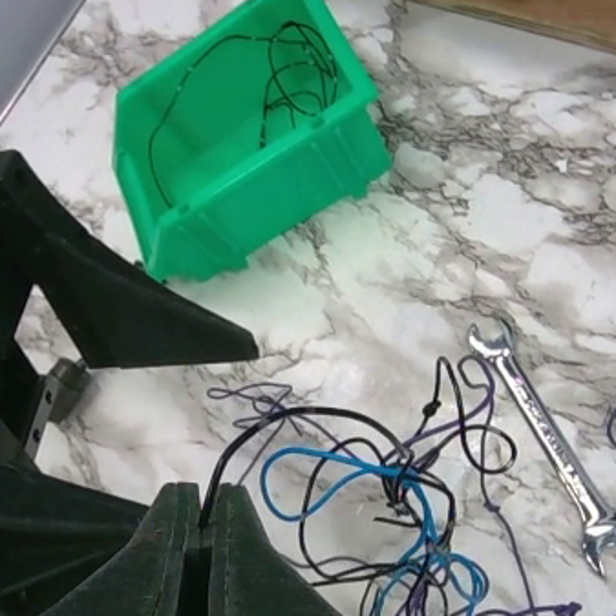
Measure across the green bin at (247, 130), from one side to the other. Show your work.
Actual span ~ 13.3 cm
Edge pixels: (182, 47), (291, 227)
Apparent span = sqrt((291 - 182)**2 + (227 - 47)**2) = 210 px
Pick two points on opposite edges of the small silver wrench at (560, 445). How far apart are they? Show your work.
Actual span ~ 12.1 cm
Edge pixels: (501, 335), (615, 546)
Apparent span = sqrt((615 - 501)**2 + (546 - 335)**2) = 240 px
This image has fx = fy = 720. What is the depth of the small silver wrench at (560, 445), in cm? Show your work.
Distance = focal length * actual span / apparent span = 720 * 12.1 / 240 = 36.3 cm
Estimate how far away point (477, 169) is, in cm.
42.6
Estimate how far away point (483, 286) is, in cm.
40.5
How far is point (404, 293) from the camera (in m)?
0.426
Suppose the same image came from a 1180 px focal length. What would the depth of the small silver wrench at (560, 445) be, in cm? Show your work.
Distance = focal length * actual span / apparent span = 1180 * 12.1 / 240 = 59.5 cm
